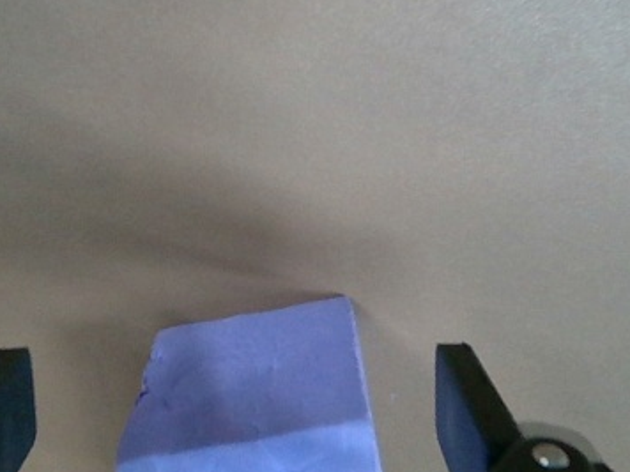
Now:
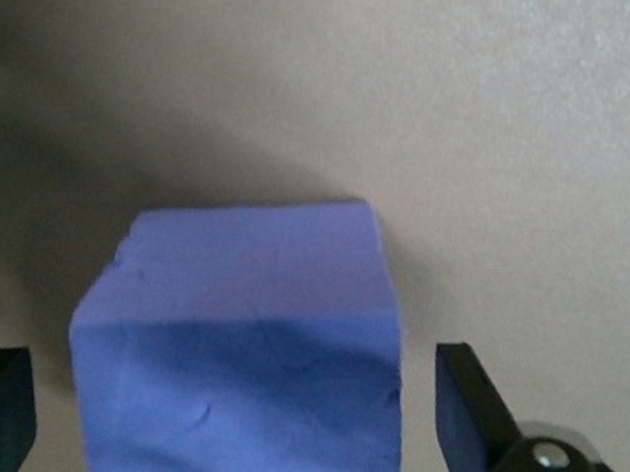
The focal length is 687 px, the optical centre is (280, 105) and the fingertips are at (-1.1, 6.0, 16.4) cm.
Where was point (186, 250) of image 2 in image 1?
[198, 369]
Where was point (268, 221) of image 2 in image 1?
[263, 329]
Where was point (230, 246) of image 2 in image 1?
[234, 363]
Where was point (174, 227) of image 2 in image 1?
[187, 345]
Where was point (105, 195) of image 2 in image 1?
[125, 316]
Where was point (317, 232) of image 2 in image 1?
[304, 337]
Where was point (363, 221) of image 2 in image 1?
[342, 320]
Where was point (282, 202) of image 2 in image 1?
[274, 305]
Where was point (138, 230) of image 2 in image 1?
[158, 353]
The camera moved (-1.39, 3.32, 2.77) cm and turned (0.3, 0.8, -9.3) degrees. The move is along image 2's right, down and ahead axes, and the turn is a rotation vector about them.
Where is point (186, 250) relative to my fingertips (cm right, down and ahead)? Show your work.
In image 1: (198, 369)
Lens distortion: small
Corrected for the turn = (198, 369) rotated by (-0.3, -0.8, 9.3) degrees = (146, 356)
Disparity in y = 356 - 250 = 106 px
Pixels from centre = 356 - 105 = 251 px
Depth = (focal length * move down - pixels from centre * move ahead) / disparity = (687 * 3.32 - 251 * 2.77) / 106 = (2280.84 - 695.27) / 106 = 1585.57 / 106 = 15.0 cm
Right of the camera = (x - centre x) * depth / focal length = (186 - 280) * 15.0 / 687 = -2.1 cm
Down from the camera = (y - centre y) * depth / focal length = (250 - 105) * 15.0 / 687 = 3.2 cm
From the fingertips = (right, down, depth) - fingertips = (-2.1, 3.2, 15.0) - (-1.1, 6.0, 16.4) = (-1.0, -2.8, -1.4) cm
Between the fingers? no
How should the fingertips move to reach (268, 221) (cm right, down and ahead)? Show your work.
In image 1: (263, 329)
Lens distortion: small
Corrected for the turn = (263, 329) rotated by (-0.3, -0.8, 9.3) degrees = (217, 327)
Disparity in y = 327 - 221 = 106 px
Pixels from centre = 327 - 105 = 222 px
Depth = (focal length * move down - pixels from centre * move ahead) / disparity = (687 * 3.32 - 222 * 2.77) / 106 = (2280.84 - 614.94) / 106 = 1665.9 / 106 = 15.7 cm
Right of the camera = (x - centre x) * depth / focal length = (268 - 280) * 15.7 / 687 = -0.3 cm
Down from the camera = (y - centre y) * depth / focal length = (221 - 105) * 15.7 / 687 = 2.7 cm
From the fingertips = (right, down, depth) - fingertips = (-0.3, 2.7, 15.7) - (-1.1, 6.0, 16.4) = (0.8, -3.3, -0.7) cm
Between the fingers? no
